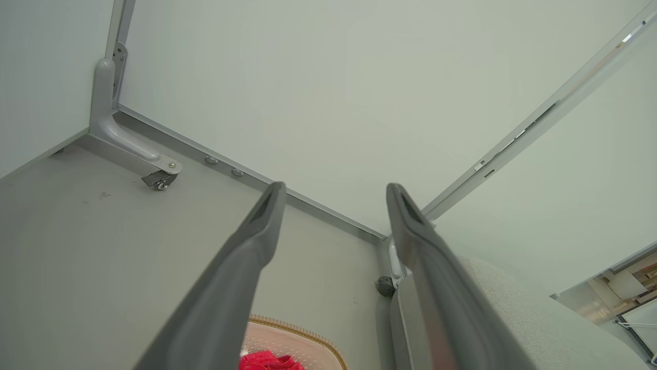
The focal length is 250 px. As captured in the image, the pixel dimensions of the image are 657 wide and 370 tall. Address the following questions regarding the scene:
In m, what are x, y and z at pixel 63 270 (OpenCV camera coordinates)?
(-0.449, 0.156, 0.401)

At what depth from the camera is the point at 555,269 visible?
3.349ft

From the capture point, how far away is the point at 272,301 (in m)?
0.575

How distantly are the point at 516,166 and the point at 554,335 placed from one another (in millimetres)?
443

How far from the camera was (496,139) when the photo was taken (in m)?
0.687

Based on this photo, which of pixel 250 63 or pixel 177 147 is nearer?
pixel 250 63

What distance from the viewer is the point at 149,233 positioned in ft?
1.716

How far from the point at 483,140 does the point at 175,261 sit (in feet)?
2.665

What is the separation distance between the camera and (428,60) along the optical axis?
0.567 meters

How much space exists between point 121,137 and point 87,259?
255mm

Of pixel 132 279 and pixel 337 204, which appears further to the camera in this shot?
pixel 337 204

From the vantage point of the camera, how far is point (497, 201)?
2.665 ft

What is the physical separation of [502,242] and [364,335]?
0.639 metres

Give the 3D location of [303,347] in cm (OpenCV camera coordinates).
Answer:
(-4.4, 29.4, 43.2)

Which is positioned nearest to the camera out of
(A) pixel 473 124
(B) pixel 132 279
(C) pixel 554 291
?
(B) pixel 132 279

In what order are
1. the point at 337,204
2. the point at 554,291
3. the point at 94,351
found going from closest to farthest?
the point at 94,351, the point at 337,204, the point at 554,291

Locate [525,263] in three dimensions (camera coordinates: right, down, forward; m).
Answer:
(0.794, 0.345, 0.995)

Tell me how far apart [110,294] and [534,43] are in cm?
98.2

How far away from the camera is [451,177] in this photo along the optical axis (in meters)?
0.760

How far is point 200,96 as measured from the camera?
0.604m

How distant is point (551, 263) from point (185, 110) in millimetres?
1420

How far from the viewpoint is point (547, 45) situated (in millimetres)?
541

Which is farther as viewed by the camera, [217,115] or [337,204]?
[337,204]
